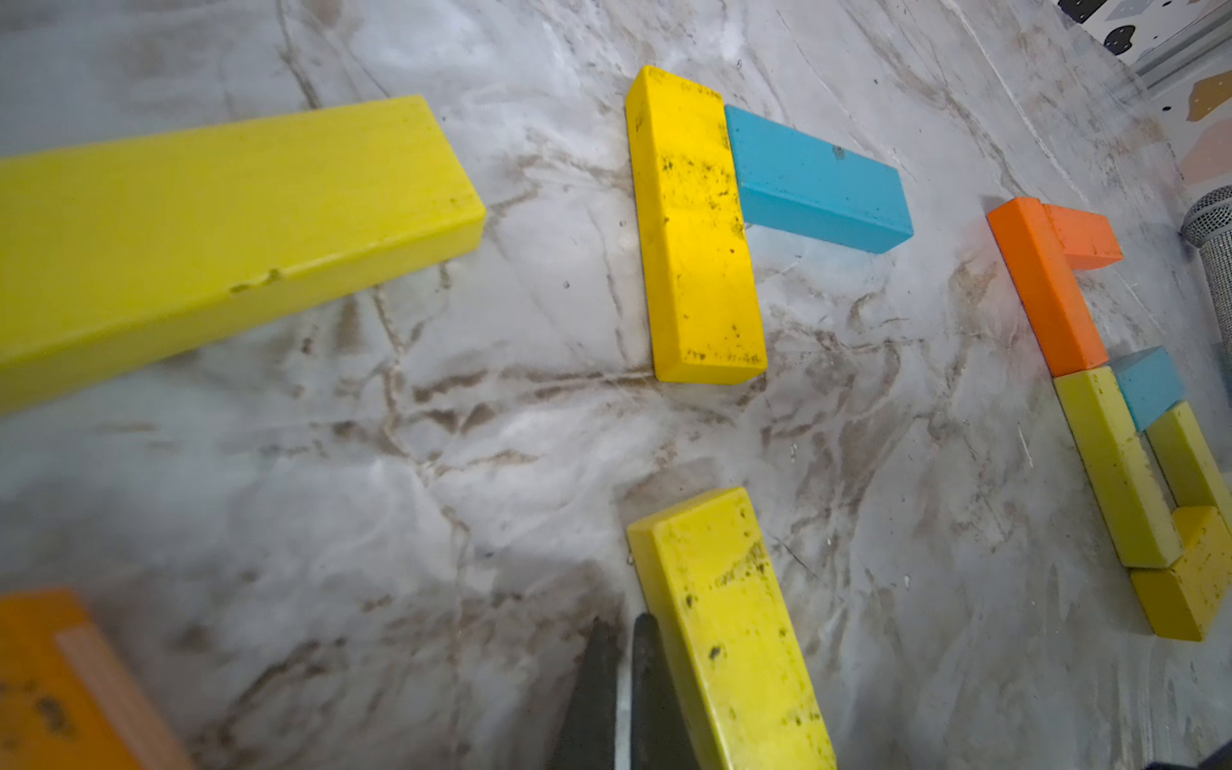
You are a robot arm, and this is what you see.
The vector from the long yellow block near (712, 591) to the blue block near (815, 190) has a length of 13 centimetres.
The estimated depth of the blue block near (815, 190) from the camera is 15 centimetres.
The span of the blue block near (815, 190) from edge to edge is 3 centimetres.
